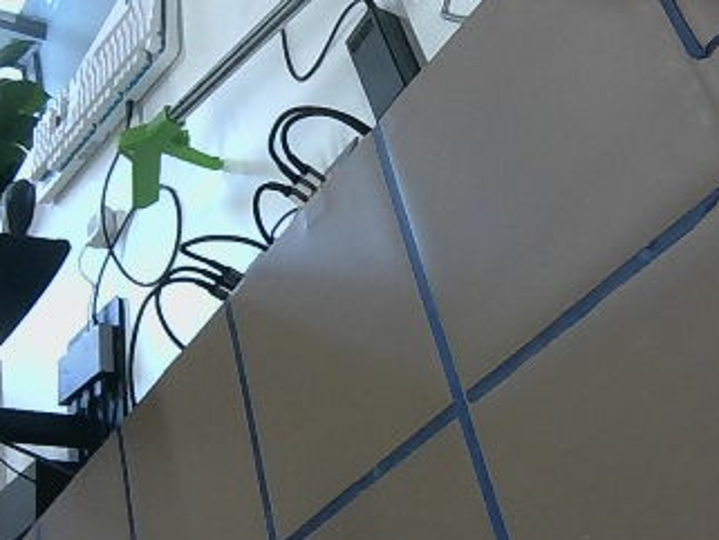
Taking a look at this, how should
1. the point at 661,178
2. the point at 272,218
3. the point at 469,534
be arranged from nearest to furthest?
the point at 661,178 → the point at 469,534 → the point at 272,218

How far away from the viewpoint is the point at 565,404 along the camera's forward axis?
1.929 ft

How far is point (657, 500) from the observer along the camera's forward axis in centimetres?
52.6

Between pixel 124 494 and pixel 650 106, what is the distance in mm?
709

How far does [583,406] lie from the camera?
576mm

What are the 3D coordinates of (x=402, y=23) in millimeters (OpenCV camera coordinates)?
(37, -211, 889)

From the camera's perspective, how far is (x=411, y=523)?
2.248ft

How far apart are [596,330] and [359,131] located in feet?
1.05

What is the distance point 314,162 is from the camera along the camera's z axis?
0.97 meters

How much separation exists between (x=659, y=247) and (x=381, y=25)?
41.3 cm

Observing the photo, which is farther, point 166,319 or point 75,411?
point 75,411

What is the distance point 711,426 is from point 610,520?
0.269 feet

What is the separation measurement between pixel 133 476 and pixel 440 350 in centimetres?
48.3

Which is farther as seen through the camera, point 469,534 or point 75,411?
point 75,411

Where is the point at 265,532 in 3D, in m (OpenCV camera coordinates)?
(-0.075, 0.209, 0.832)

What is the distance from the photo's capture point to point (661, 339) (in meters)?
0.54

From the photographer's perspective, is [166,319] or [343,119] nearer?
[343,119]

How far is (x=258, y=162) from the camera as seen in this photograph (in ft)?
3.50

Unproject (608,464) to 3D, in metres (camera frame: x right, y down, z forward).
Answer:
(0.135, 0.106, 0.556)

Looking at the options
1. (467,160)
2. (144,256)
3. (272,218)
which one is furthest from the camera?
(144,256)

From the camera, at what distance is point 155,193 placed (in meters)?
1.16

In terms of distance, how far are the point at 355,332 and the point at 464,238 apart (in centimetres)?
13.2

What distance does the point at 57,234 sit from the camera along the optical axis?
1537 millimetres
